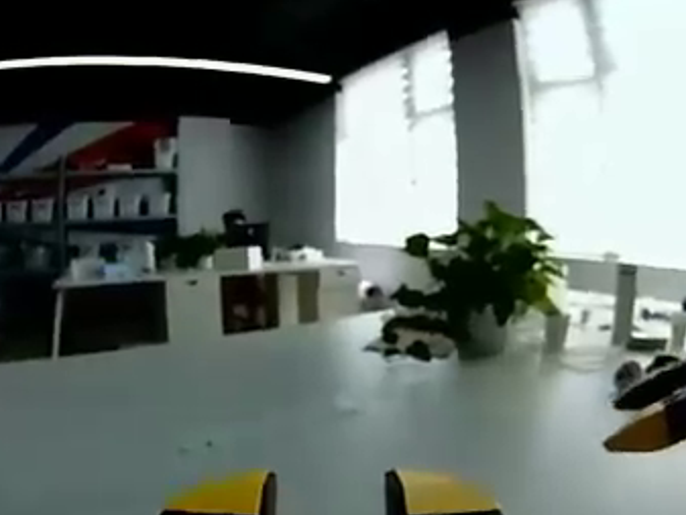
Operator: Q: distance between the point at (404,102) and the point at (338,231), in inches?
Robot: 62.3 inches.
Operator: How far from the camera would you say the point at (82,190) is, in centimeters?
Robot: 462.9 centimeters.
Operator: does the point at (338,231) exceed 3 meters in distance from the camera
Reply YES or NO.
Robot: YES.
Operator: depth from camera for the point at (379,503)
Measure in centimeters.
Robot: 42.0 centimeters.
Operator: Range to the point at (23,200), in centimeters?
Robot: 422.2 centimeters.
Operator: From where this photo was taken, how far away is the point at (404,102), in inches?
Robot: 144.0 inches.
